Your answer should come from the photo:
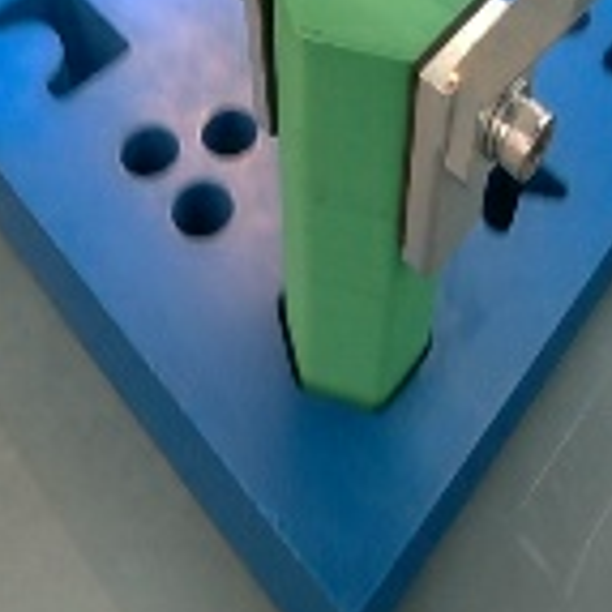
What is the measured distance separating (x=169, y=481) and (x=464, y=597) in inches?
3.77

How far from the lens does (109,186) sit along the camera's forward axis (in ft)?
0.674

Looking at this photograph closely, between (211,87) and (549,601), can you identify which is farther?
(211,87)

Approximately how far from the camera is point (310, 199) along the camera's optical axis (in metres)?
0.135

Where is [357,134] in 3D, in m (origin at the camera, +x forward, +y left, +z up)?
(0.123, -0.010, 0.024)

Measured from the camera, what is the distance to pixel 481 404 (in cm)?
17.4

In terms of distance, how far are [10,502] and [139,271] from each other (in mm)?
73

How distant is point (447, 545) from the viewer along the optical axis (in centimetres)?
20.7

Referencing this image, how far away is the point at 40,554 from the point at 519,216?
6.52 inches

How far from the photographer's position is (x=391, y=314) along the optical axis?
0.493ft

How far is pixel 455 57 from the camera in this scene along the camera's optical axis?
0.371ft

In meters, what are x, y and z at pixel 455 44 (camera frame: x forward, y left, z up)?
(0.115, -0.026, 0.034)

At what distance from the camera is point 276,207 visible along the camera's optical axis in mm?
203

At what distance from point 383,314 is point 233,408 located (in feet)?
0.152

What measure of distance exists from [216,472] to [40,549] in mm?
68

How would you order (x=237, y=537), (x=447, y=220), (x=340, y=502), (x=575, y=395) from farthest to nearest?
(x=575, y=395) > (x=237, y=537) > (x=340, y=502) > (x=447, y=220)

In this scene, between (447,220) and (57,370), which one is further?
(57,370)

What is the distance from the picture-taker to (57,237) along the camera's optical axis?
19.6 cm

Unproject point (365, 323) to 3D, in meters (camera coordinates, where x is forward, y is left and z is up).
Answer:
(0.152, -0.014, -0.003)

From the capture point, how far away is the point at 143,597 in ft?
0.653

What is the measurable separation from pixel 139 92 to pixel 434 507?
0.461ft

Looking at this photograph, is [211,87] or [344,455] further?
[211,87]

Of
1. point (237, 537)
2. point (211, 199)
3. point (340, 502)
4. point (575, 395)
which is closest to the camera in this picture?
point (340, 502)
